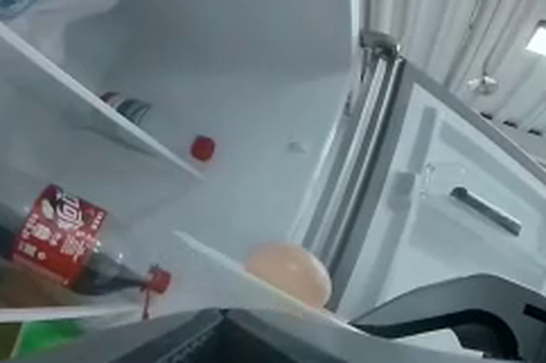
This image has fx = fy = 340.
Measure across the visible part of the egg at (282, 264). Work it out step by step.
Physical size: about 5.3 cm
Endpoints: (253, 250), (330, 288)
Size in pixels = sqrt((330 - 253)^2 + (288 - 250)^2) = 86 px
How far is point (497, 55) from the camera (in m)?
2.013
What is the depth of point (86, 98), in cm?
26.5
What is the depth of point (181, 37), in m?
0.551
